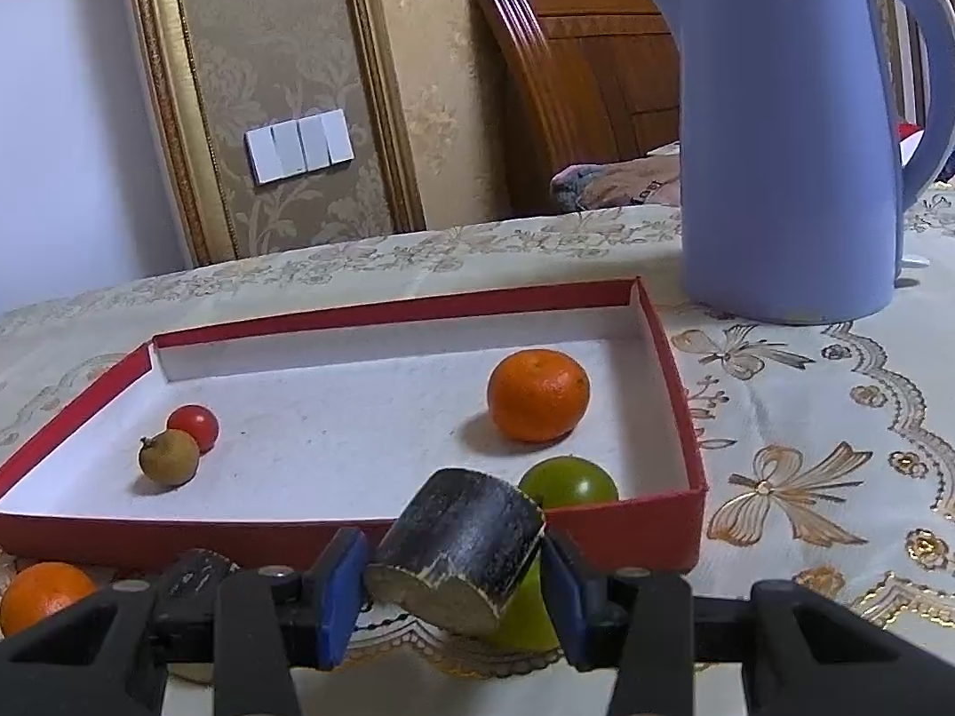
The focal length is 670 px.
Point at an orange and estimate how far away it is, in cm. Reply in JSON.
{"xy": [538, 393], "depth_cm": 27.7}
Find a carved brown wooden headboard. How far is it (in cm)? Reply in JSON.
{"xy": [592, 60], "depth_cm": 124.7}
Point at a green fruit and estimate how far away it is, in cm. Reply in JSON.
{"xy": [562, 481], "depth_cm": 21.5}
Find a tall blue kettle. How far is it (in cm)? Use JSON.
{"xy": [794, 185], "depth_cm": 32.9}
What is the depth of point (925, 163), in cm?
33.1
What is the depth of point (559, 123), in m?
1.194
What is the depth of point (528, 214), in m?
1.288
